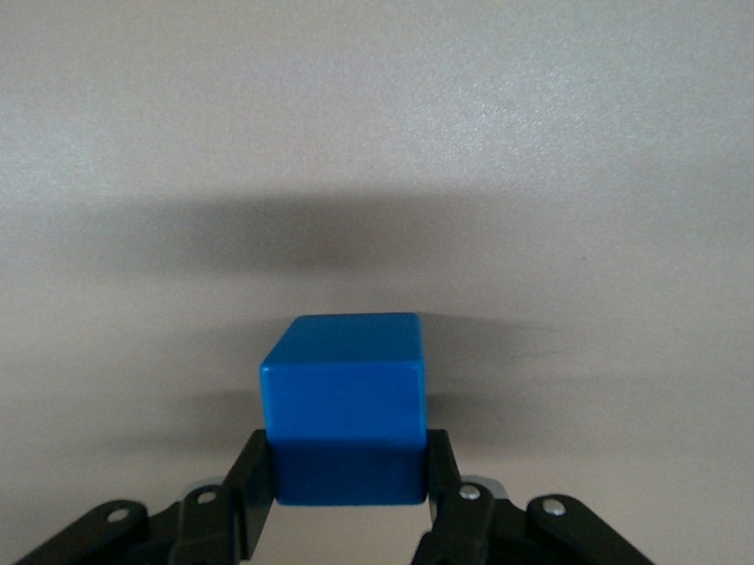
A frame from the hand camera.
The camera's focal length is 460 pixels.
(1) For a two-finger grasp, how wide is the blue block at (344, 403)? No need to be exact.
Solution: 5 cm.
